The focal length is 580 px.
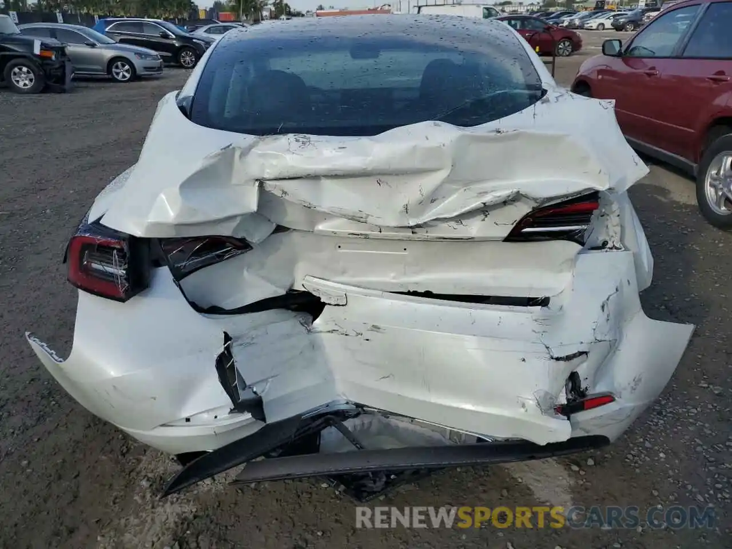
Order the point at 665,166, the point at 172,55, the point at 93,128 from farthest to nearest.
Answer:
the point at 172,55 → the point at 93,128 → the point at 665,166

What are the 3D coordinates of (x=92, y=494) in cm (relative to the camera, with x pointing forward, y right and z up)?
(223, -104, -84)

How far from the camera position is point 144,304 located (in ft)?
5.91

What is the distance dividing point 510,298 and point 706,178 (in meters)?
3.60

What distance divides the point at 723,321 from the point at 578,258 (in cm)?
196

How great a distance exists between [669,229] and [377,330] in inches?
147

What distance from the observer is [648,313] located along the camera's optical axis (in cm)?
338

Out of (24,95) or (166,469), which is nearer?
(166,469)

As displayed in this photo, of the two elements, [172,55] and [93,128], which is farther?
[172,55]

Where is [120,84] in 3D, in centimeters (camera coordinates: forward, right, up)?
(1539, -645, 501)

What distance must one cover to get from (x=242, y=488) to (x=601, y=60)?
6.30 m

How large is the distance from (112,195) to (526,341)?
5.22 ft

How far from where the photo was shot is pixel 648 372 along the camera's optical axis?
74.5 inches

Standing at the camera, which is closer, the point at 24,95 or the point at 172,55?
the point at 24,95

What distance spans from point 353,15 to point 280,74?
4.13ft

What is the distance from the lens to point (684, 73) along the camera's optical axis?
500 centimetres

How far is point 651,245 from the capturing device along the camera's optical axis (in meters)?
4.31

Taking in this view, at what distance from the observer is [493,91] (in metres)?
2.37

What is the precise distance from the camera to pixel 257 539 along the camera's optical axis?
6.71 feet

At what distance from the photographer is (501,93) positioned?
235cm

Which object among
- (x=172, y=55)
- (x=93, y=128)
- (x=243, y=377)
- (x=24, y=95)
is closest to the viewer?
(x=243, y=377)

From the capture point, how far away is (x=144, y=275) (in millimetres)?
1838

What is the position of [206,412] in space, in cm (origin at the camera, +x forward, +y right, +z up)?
(173, -47, -41)
